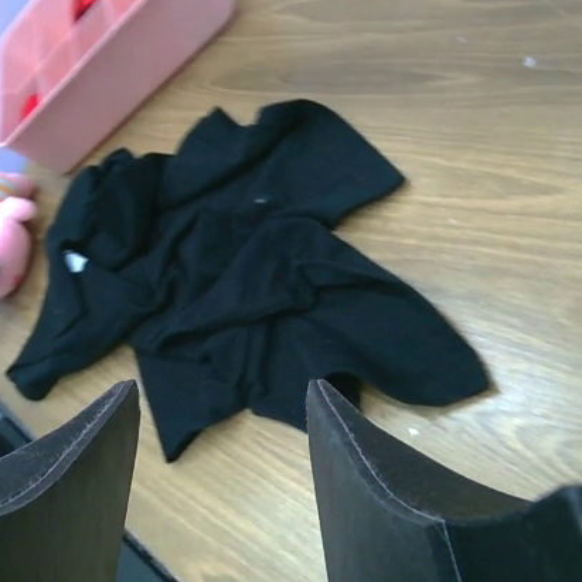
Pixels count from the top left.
the black garment at pixel x=217, y=269 distance along gripper axis: 21.6 cm.
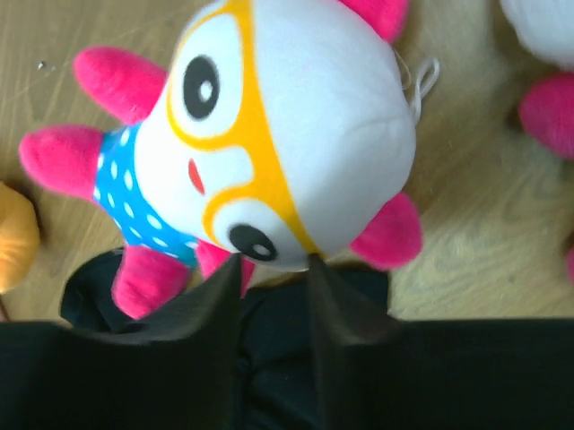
the toy at pixel x=267, y=152 distance along gripper axis: 0.9 cm.
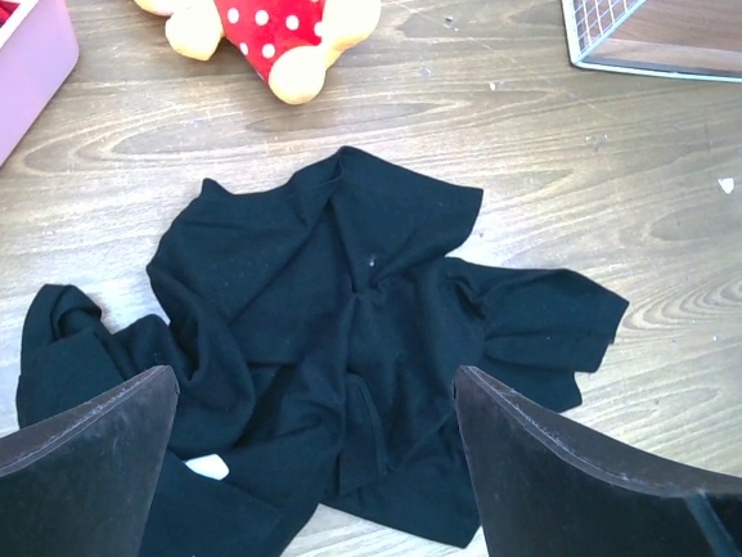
the toy at pixel x=292, y=39 distance along gripper axis: 27.1 cm.
